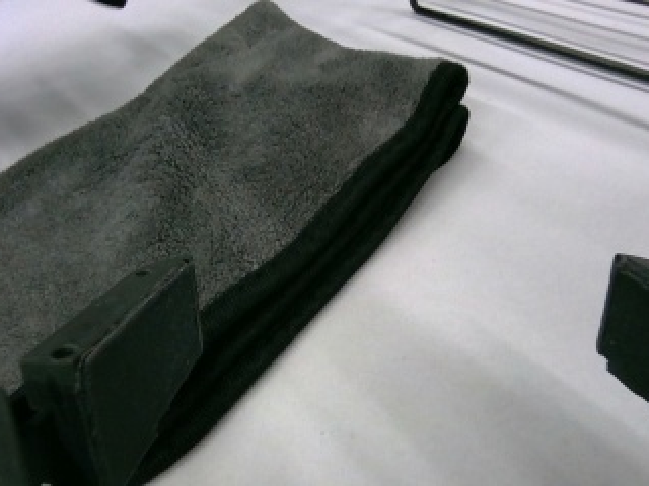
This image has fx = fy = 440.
Point (x=57, y=51) and point (x=230, y=144) differ in depth, and the closer of them is point (x=230, y=144).
When point (x=489, y=444) and point (x=503, y=290) are compared by distance to the camera, the closer is point (x=489, y=444).
Given point (x=471, y=100) and point (x=552, y=454), the farther one from the lens is point (x=471, y=100).
